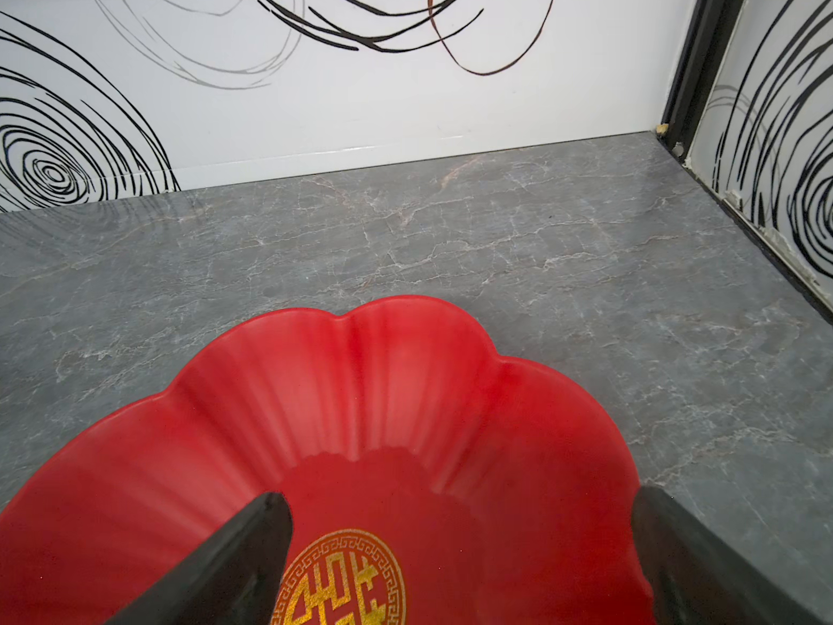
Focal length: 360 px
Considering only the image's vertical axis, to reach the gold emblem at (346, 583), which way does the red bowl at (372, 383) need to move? down
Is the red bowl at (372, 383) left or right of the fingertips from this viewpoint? left
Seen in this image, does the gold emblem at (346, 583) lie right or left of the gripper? left
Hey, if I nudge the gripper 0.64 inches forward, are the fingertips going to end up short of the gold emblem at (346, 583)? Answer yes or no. yes
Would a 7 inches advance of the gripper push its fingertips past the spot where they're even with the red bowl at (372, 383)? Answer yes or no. yes
